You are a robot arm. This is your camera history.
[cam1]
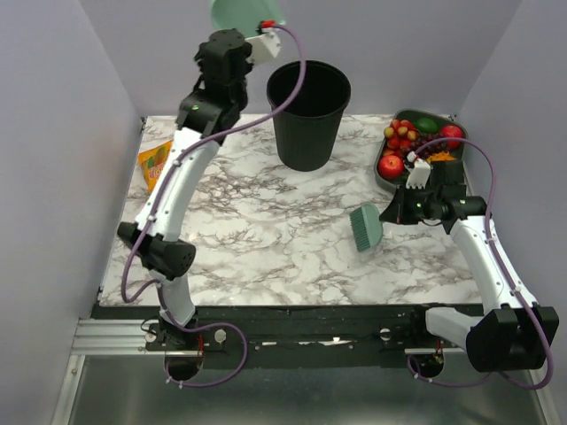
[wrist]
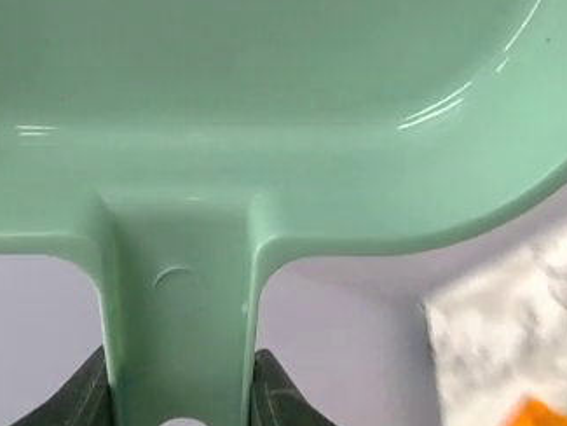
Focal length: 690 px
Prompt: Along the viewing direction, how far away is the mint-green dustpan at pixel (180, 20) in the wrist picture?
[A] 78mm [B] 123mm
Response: [B] 123mm

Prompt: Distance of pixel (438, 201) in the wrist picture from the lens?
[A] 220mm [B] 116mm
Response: [B] 116mm

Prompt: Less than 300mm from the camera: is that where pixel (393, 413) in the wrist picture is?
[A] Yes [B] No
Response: [B] No

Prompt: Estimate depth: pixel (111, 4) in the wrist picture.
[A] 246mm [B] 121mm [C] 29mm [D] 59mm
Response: [B] 121mm

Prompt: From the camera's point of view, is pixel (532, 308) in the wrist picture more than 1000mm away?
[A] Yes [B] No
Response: [B] No

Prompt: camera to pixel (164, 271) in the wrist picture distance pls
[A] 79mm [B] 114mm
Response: [B] 114mm

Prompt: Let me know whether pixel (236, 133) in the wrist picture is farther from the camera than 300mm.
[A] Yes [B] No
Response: [B] No

